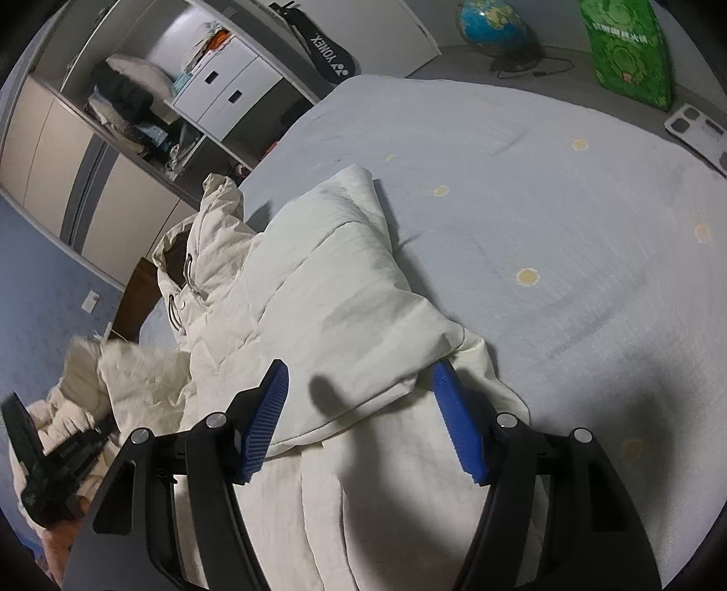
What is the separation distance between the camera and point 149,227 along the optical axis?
1.330 metres

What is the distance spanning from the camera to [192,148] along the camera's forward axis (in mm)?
1254

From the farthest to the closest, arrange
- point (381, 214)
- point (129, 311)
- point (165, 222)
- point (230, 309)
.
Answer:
point (165, 222), point (129, 311), point (230, 309), point (381, 214)

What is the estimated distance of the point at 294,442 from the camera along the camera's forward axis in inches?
5.77

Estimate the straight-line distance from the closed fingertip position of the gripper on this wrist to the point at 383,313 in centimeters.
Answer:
3.2

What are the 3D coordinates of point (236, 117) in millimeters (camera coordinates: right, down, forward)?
(-670, -956, 1172)

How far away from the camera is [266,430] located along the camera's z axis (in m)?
0.087

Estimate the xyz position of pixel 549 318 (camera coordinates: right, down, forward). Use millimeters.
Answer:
(96, 11, 121)

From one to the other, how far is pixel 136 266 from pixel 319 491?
4.492ft

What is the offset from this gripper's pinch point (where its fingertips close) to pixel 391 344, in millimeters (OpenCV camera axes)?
(13, -14, 4)

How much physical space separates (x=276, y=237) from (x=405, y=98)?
1.133ft

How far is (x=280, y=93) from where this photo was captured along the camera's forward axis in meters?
1.445

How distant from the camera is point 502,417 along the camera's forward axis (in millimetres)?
74

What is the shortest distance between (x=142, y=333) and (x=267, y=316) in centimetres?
141.3

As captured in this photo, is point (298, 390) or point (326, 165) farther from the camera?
point (326, 165)

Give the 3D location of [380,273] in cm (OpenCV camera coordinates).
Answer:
(1.0, -1.3, 15.4)

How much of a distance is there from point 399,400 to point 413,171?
221mm

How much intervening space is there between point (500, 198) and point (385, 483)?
0.627ft

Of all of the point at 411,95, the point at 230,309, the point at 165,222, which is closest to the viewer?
the point at 230,309

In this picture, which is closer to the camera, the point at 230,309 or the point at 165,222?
the point at 230,309

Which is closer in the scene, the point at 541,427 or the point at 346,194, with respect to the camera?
the point at 541,427

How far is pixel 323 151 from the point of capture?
0.485 metres

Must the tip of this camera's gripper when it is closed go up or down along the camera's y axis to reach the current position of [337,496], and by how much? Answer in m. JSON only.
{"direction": "down", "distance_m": 0.067}

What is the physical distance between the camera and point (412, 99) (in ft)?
1.217

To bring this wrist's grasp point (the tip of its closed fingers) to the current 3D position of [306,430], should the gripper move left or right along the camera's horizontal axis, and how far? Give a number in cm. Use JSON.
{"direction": "left", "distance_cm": 3.2}

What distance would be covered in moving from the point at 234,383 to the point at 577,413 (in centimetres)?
23.5

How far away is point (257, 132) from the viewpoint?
5.236 feet
